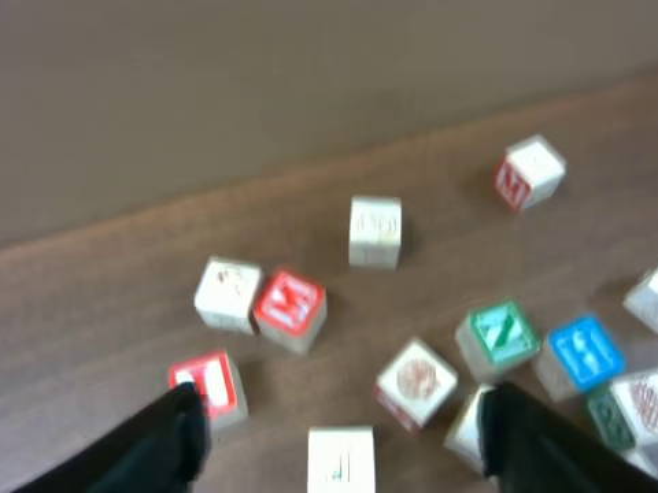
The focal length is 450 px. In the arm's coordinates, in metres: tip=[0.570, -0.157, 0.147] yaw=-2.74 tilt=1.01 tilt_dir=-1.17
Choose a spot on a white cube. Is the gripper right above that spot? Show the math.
White cube: at (343, 459)
Spot straight below the gripper: (347, 465)
Error right in the image ≈ -0.001 m
Error up in the image ≈ 0.003 m
Image right, in the arm's axes = (cos(yaw), sin(yaw)) = (cos(-2.74), sin(-2.74)) = (-0.920, -0.391)
Image up, in the arm's axes = (-sin(yaw), cos(yaw)) = (0.391, -0.920)
Move = error right × image right + error up × image up = -0.001 × (-0.920, -0.391) + 0.003 × (0.391, -0.920) = (0.002, -0.002) m
Target = tip + move = (0.570, -0.157) + (0.002, -0.002) = (0.572, -0.159) m
Distance to move = √(0.002² + (-0.002)²) = 0.003 m
Lined up (within 0.02 m)? 0.003 < 0.02, so yes
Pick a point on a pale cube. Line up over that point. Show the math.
Pale cube: at (228, 293)
Spot straight below the gripper: (347, 465)
Error right in the image ≈ -0.065 m
Error up in the image ≈ 0.084 m
Image right, in the arm's axes = (cos(yaw), sin(yaw)) = (cos(-2.74), sin(-2.74)) = (-0.920, -0.391)
Image up, in the arm's axes = (-sin(yaw), cos(yaw)) = (0.391, -0.920)
Move = error right × image right + error up × image up = -0.065 × (-0.920, -0.391) + 0.084 × (0.391, -0.920) = (0.093, -0.052) m
Target = tip + move = (0.570, -0.157) + (0.093, -0.052) = (0.663, -0.209) m
Distance to move = √(0.093² + (-0.052)²) = 0.107 m
Lined up before moving (within 0.02 m)? 0.107 ≥ 0.02, so no
